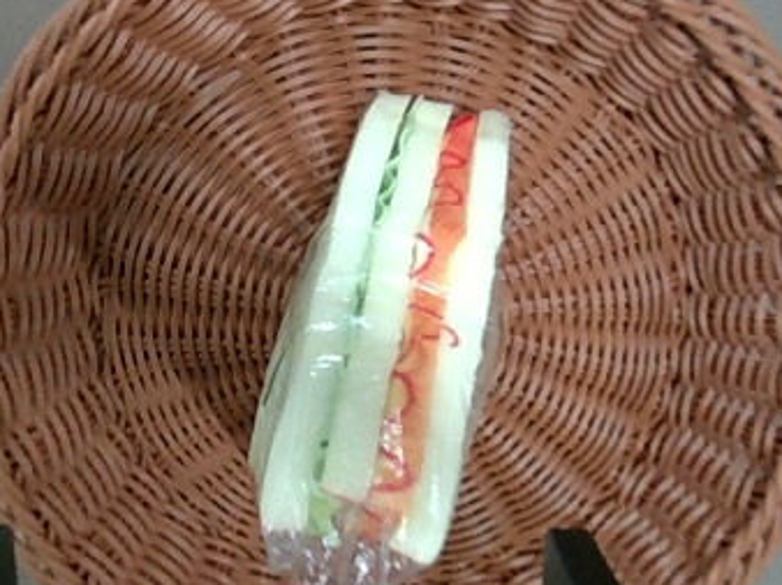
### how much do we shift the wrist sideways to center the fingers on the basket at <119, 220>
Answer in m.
Left: 0.072 meters.

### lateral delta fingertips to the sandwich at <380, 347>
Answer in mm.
Right: 20 millimeters.

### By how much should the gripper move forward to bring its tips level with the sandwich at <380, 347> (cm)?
~8.4 centimeters.

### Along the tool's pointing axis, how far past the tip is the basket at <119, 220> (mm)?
~171 millimeters.

